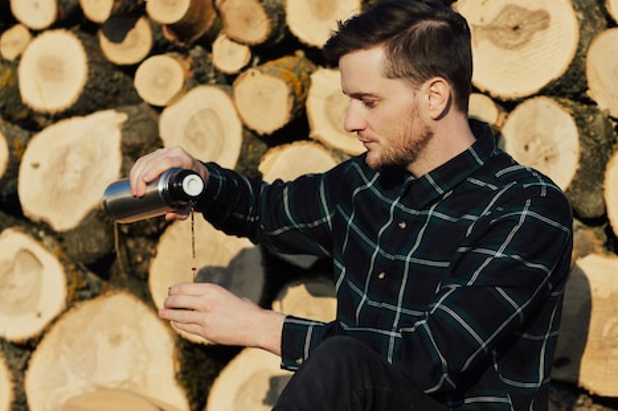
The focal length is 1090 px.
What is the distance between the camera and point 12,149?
4659 mm

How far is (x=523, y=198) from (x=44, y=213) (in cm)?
256

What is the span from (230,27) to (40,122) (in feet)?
3.56

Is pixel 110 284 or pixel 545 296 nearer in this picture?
pixel 545 296

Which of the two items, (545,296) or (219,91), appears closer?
(545,296)

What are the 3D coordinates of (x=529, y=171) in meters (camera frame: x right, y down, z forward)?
(0.51, -0.08, 2.51)

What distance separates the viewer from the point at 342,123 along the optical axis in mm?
3950

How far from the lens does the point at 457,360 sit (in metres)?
2.22

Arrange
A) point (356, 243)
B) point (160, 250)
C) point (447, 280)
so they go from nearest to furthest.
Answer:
point (447, 280) → point (356, 243) → point (160, 250)

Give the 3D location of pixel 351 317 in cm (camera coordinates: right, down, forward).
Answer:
(10, 28, 268)

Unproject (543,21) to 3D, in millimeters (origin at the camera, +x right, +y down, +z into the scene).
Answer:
(773, -607, 3608)

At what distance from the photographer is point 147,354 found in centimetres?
416

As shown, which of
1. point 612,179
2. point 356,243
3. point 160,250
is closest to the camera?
point 356,243

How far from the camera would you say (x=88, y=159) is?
14.4 feet

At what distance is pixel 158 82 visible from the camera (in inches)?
173

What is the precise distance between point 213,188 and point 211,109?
130 centimetres

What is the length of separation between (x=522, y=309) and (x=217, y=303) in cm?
66

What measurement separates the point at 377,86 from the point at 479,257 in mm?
491

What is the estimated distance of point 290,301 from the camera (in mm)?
3902

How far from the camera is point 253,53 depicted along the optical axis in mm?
4270

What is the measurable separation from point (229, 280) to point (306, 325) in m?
1.58

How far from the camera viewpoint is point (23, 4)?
15.5ft

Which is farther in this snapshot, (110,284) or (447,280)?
(110,284)
